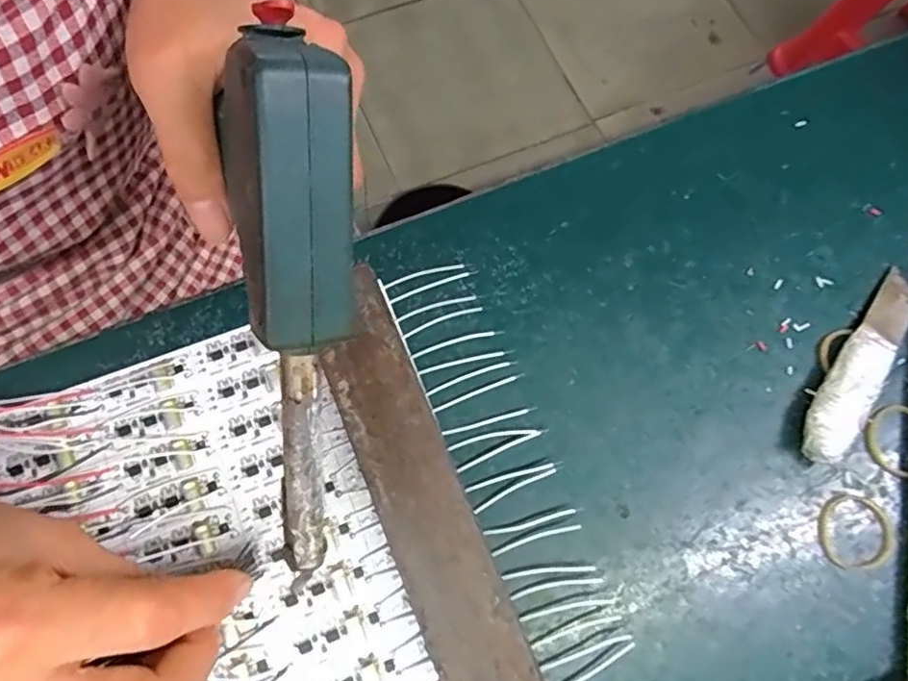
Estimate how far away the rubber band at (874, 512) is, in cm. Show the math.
Edge pixels: (850, 491), (850, 571)
Physical size ≈ 3.2 cm
Size in the image = 571 - 491 = 80 px
Focal length ≈ 600 px
Distance from the camera = focal length · physical size / size in the image = 600 · 3.2 / 80 = 24.0 cm
